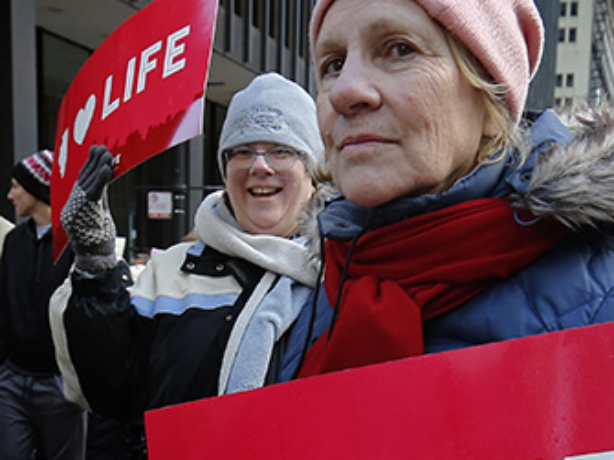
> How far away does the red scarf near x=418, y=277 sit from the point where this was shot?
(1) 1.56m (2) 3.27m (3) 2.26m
(1)
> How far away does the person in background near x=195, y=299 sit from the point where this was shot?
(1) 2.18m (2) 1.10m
(1)
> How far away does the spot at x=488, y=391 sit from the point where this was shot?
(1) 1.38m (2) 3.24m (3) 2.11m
(1)
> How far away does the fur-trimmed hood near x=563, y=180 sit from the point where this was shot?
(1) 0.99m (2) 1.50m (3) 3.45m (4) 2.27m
(2)
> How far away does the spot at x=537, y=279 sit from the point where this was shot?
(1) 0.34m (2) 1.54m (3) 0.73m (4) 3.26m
(2)
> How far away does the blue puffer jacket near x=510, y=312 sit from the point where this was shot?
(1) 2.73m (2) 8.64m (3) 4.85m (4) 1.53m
(4)
